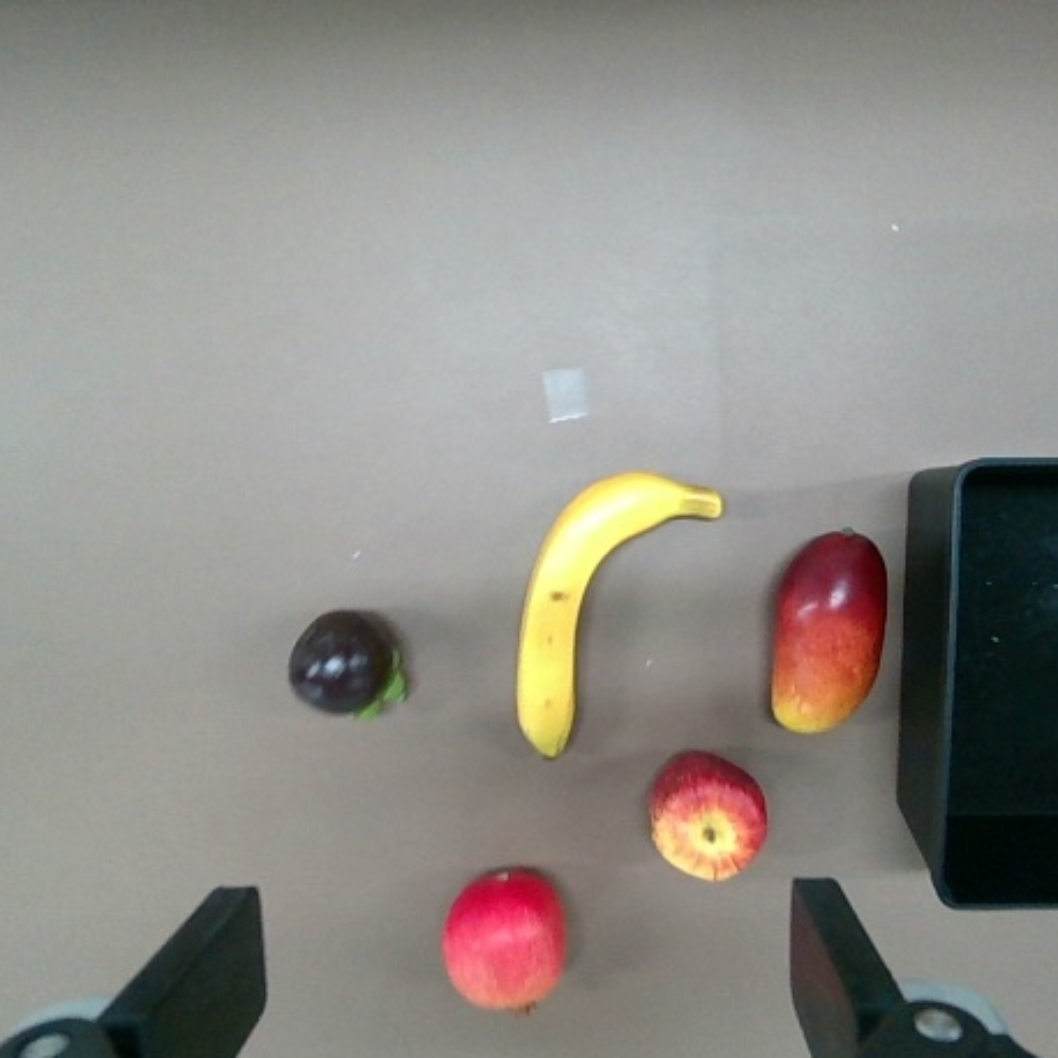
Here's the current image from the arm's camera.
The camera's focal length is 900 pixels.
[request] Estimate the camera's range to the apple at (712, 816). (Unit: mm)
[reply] 511mm
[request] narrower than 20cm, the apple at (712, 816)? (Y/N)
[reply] Y
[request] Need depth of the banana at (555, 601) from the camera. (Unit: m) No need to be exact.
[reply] 0.52m
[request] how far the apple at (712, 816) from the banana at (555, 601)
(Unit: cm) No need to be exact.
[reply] 15cm
